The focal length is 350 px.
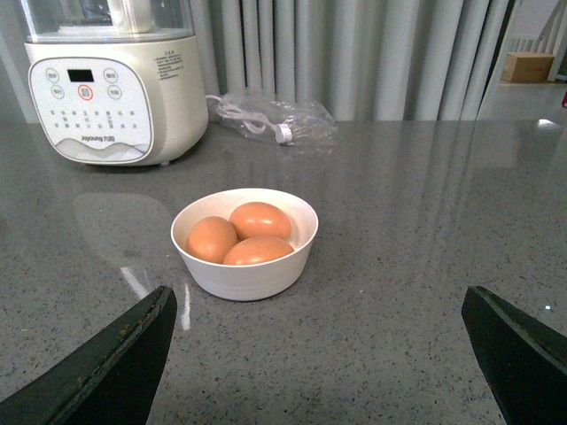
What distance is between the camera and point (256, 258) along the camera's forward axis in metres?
0.252

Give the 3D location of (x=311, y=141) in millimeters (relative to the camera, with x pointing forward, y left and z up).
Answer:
(579, -44, 124)

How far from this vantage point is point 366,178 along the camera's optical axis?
470 millimetres

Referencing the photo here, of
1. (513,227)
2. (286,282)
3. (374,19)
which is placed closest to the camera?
(286,282)

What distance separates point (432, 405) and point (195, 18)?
0.658 m

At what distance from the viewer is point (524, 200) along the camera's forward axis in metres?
0.410

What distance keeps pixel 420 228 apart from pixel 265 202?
162mm

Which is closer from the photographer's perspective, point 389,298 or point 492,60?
point 389,298

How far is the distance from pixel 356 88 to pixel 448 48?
0.179 m

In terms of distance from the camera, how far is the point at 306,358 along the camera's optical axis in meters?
0.228

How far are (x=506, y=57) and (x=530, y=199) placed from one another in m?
0.407

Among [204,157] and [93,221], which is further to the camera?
[204,157]

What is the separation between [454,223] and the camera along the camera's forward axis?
36.8 cm

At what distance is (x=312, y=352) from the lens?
9.11 inches

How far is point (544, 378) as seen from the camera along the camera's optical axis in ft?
0.235

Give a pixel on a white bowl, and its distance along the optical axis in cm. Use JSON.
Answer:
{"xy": [245, 275], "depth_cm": 24.2}

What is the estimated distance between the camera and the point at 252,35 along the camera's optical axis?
63.4cm

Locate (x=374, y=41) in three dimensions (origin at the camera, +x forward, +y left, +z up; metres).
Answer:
(0.666, -0.171, 0.334)
